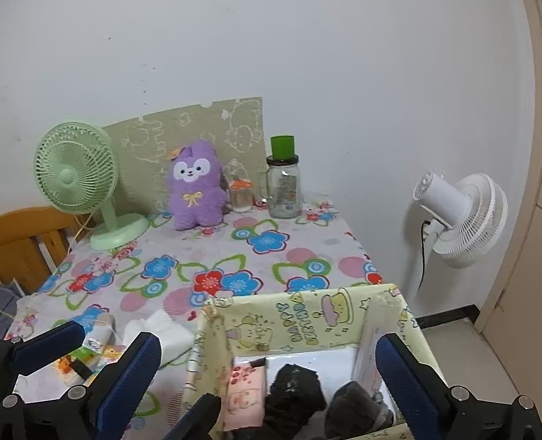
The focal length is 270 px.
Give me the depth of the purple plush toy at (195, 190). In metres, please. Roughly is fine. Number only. 0.60
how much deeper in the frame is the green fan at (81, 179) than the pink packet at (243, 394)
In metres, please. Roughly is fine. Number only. 0.24
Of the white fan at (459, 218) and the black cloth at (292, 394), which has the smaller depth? black cloth
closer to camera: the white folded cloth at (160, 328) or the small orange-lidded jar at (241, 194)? white folded cloth
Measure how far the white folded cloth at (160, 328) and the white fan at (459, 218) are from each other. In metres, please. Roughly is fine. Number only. 0.73
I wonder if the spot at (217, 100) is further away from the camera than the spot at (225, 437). yes
